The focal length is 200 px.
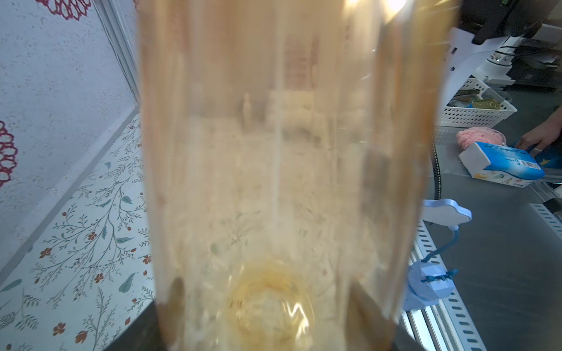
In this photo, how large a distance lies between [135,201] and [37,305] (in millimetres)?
209

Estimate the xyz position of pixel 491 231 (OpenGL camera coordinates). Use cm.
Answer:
(51.8, -12.5, -45.3)

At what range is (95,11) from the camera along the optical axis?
50.0 centimetres

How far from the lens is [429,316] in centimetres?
34.0

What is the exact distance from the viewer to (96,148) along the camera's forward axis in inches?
21.07

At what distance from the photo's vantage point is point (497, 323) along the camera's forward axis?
1.133 ft

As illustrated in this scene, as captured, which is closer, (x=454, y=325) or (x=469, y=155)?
(x=454, y=325)

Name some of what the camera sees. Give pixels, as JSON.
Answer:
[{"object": "bottle", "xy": [273, 182]}]

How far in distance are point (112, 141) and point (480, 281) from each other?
0.95 m

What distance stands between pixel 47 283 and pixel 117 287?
0.12 metres

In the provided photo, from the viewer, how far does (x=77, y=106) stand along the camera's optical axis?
47.6 centimetres

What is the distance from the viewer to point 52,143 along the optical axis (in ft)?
1.41

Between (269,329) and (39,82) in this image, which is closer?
(269,329)

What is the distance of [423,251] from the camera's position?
41.2 centimetres

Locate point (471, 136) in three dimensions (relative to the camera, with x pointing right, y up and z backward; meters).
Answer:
(0.622, 0.105, -0.597)

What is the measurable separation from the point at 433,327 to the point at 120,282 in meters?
0.55

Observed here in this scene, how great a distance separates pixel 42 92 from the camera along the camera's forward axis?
40.1cm

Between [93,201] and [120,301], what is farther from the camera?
[93,201]
